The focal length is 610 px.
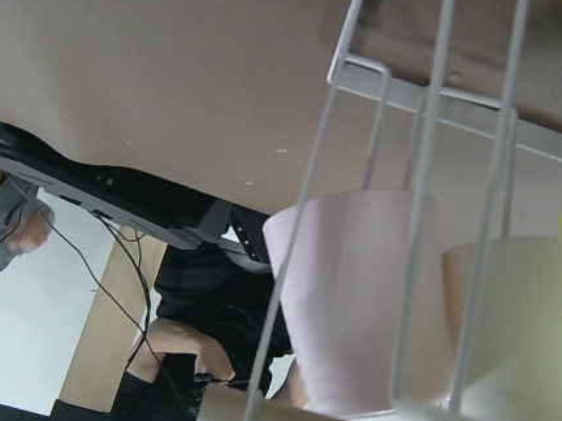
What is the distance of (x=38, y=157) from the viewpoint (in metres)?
0.596

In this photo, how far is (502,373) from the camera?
0.218m

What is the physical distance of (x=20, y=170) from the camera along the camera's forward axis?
64.3 cm

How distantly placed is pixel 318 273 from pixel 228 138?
0.235m

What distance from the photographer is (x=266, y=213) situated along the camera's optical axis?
0.603 m

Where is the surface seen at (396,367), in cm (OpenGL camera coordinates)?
(3.1, -4.2, -16.0)

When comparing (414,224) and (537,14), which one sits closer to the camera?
(414,224)

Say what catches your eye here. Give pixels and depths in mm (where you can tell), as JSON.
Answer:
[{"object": "pink cup", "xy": [340, 309], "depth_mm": 221}, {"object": "white wire rack", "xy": [476, 112]}, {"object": "cream cup", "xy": [522, 360], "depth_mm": 216}, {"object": "brown table", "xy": [112, 37], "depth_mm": 349}]

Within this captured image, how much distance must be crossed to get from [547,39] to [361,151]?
16.8cm

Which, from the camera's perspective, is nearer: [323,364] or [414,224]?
[414,224]

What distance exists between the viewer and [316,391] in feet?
0.745

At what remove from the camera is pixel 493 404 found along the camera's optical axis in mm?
219

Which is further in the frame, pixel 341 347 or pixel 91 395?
pixel 91 395

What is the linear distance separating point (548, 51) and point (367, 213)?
0.339 feet

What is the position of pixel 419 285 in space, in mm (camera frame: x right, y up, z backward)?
(52, -28, -225)

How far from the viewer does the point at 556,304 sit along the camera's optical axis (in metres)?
0.217

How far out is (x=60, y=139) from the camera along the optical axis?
54.3 cm

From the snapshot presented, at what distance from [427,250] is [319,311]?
49 millimetres
